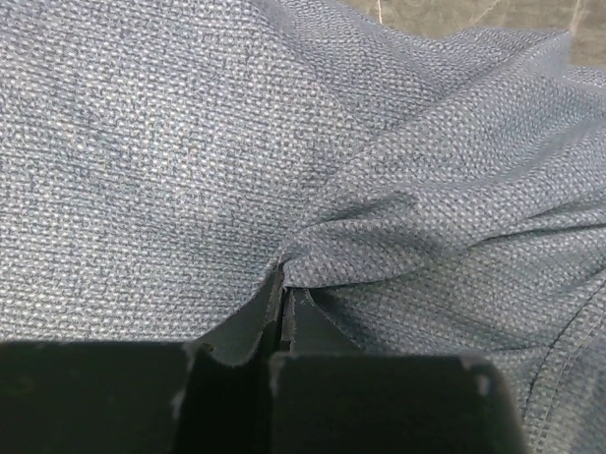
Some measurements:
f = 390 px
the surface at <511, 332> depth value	143 millimeters.
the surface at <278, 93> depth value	146 millimeters.
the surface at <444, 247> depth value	131 millimeters.
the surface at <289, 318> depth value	96 millimeters.
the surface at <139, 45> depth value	142 millimeters.
